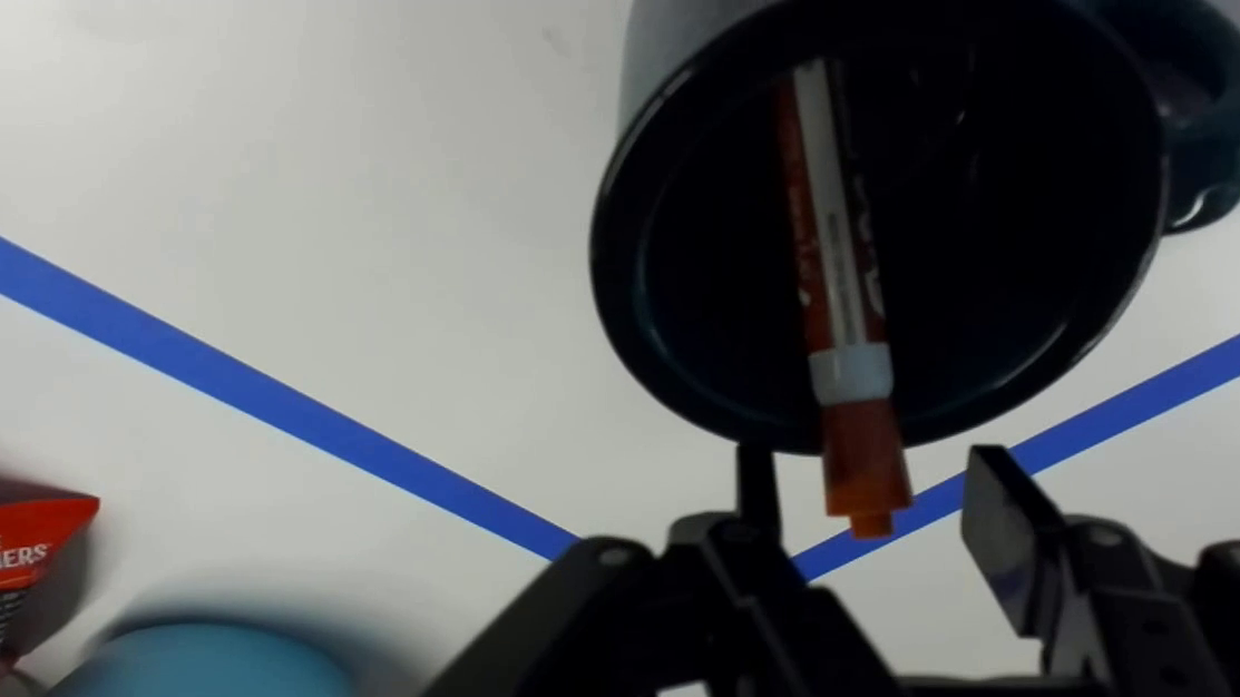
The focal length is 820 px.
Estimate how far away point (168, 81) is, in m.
0.211
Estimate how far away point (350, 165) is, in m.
0.230
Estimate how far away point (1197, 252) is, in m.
0.268
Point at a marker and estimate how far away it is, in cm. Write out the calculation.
Position in the image: (850, 300)
Edges: (803, 305), (880, 295)
Apparent span = √((880 − 803)² + (305 − 295)²) = 78 px
Physical span ≈ 1.6 cm
Depth = focal length × physical span ÷ apparent span = 820 × 1.6 ÷ 78 = 16.8 cm
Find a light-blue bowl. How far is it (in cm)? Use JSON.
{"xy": [211, 678], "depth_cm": 36.7}
